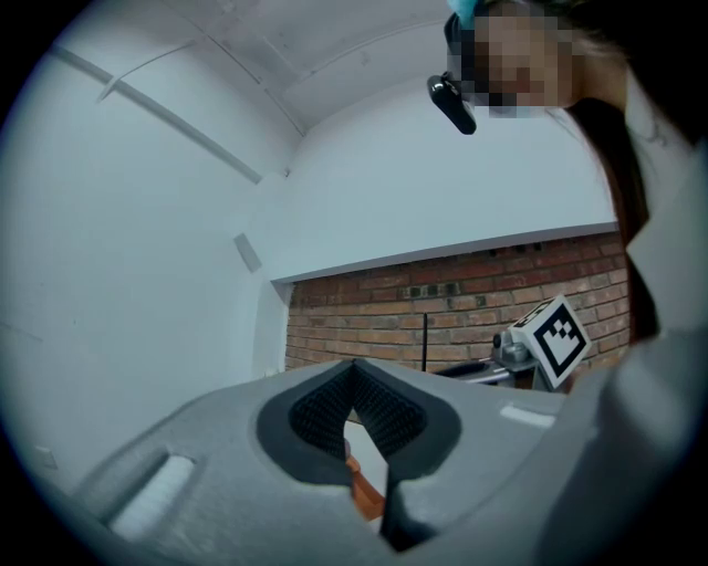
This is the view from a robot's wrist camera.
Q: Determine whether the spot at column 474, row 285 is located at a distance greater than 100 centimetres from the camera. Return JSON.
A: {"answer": false}
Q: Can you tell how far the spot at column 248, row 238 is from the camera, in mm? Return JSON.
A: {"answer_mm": 822}
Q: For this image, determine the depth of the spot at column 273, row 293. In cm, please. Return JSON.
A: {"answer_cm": 91.4}
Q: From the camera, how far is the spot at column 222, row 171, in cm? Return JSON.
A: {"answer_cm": 78.1}
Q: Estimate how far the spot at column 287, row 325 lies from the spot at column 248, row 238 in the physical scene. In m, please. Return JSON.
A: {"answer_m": 0.554}
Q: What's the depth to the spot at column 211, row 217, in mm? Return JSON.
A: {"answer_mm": 734}
